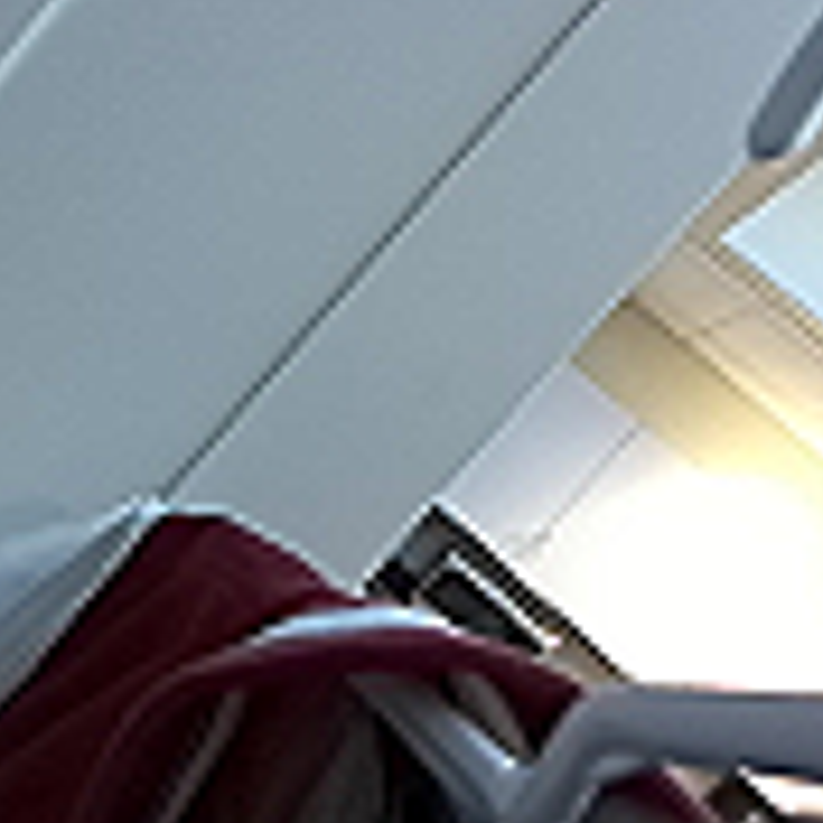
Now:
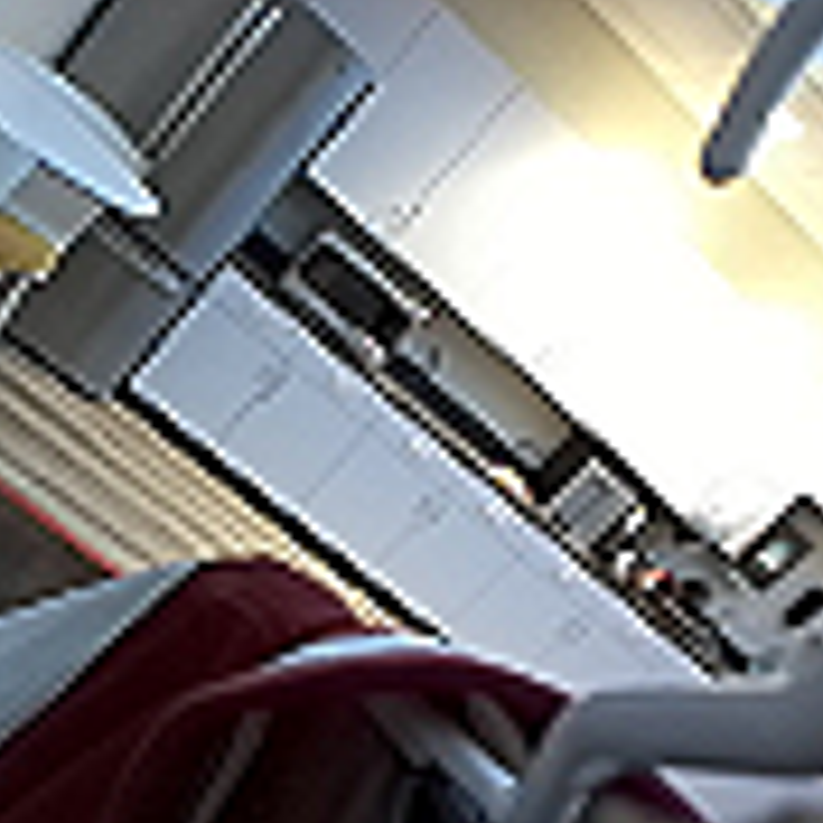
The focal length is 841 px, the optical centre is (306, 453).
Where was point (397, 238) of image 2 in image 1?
[525, 562]
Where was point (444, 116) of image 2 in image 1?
[564, 451]
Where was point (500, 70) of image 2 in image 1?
[619, 413]
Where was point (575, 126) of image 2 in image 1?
[694, 460]
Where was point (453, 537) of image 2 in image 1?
out of view
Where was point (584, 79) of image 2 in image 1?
[699, 418]
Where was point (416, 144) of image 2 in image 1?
[538, 476]
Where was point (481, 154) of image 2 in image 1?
[603, 485]
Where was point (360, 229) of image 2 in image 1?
[485, 552]
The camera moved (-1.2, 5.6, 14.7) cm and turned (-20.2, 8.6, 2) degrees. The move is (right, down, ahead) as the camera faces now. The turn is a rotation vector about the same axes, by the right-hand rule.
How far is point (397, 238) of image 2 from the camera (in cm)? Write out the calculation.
Match in image 1: (525, 562)
Lens distortion: small
With the camera's turn undone = (525, 562) rotated by (20.2, -8.6, -2) degrees = (394, 257)
Parallax in y = 257 - 238 = 19 px
Pixels from centre = 257 - 453 = -196 px
Depth = (focal length * move down - pixels from centre * move ahead) / parallax = (841 * 5.6 - (-196) * 14.7) / 19 = (4709.6 - (-2881.2)) / 19 = 7590.8 / 19 = 399.5 cm
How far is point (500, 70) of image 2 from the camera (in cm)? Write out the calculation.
Match in image 1: (619, 413)
Lens distortion: small
With the camera's turn undone = (619, 413) rotated by (20.2, -8.6, -2) degrees = (494, 96)
Parallax in y = 96 - 70 = 26 px
Pixels from centre = 96 - 453 = -357 px
Depth = (focal length * move down - pixels from centre * move ahead) / parallax = (841 * 5.6 - (-357) * 14.7) / 26 = (4709.6 - (-5247.9)) / 26 = 9957.5 / 26 = 383.0 cm
